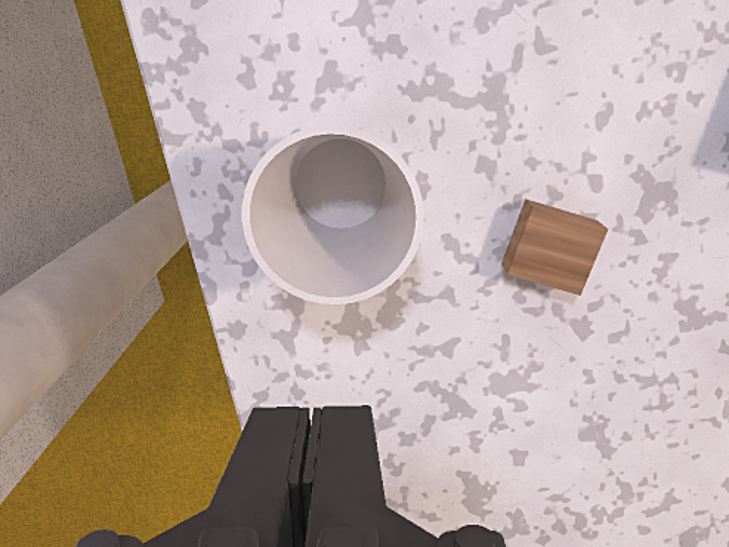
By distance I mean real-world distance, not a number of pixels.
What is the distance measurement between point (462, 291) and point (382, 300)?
0.04 metres

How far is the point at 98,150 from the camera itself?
44.29 inches

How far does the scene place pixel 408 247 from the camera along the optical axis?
28.3cm

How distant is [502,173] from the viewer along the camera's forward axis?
1.144ft

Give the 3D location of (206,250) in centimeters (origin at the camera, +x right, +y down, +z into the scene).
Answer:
(-7.8, -1.1, 36.2)

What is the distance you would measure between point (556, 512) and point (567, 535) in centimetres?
1.7

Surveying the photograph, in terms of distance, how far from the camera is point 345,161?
1.128 ft

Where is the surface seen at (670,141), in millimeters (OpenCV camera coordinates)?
(143, -62, 343)

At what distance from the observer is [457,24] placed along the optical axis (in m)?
0.33

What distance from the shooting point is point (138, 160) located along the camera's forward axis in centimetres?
121.5

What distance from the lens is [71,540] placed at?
56.82 inches

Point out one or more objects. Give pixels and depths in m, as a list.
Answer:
- block (553, 247): 0.340 m
- cup (333, 215): 0.351 m

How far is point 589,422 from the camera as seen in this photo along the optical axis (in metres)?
0.39
